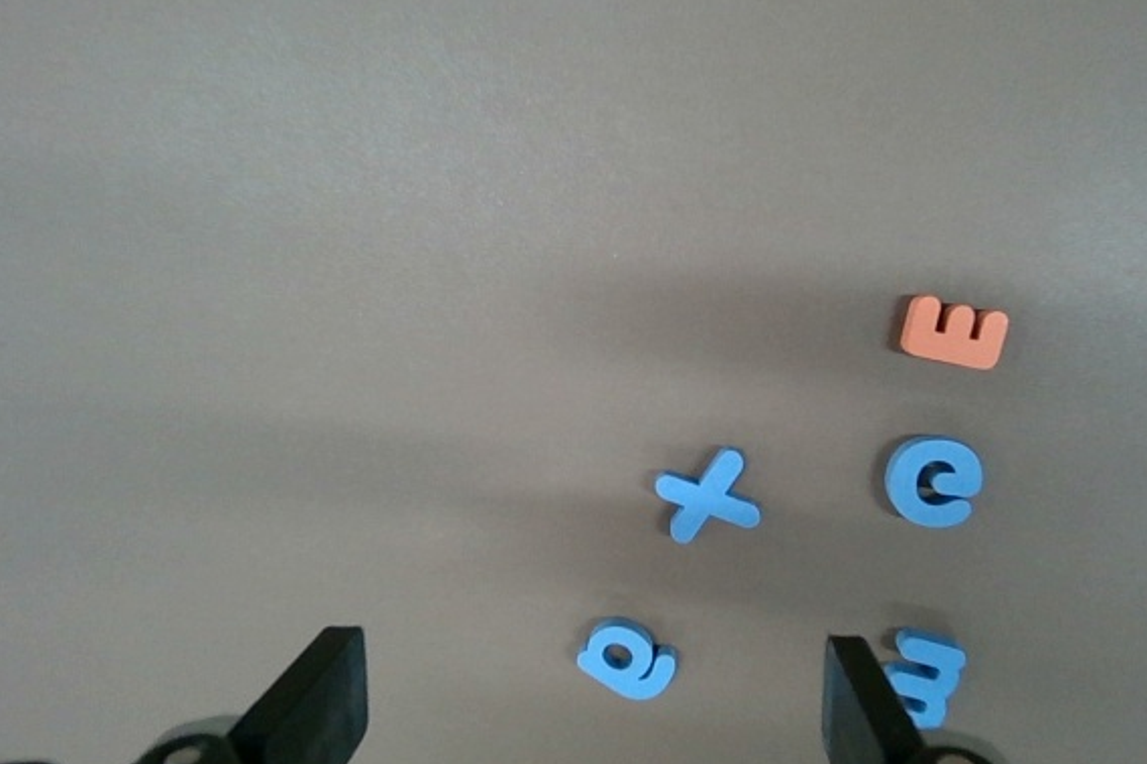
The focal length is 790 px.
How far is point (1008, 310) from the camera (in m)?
0.267
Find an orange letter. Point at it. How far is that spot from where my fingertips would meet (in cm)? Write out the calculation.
Where the fingertips would meet: at (595, 672), depth ≈ 16.4 cm
Orange letter: at (964, 338), depth ≈ 26.2 cm
Forward = object depth - fingertip depth = 26.2 - 16.4 = 9.8 cm
Right of the fingertips ≈ 11.8 cm
Down from the fingertips ≈ -7.5 cm
Total distance = sqrt(forward^2 + right^2 + down^2) = sqrt(9.8^2 + 11.8^2 + (-7.5)^2) = 17.1 cm
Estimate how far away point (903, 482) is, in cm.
27.1
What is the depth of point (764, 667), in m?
0.293
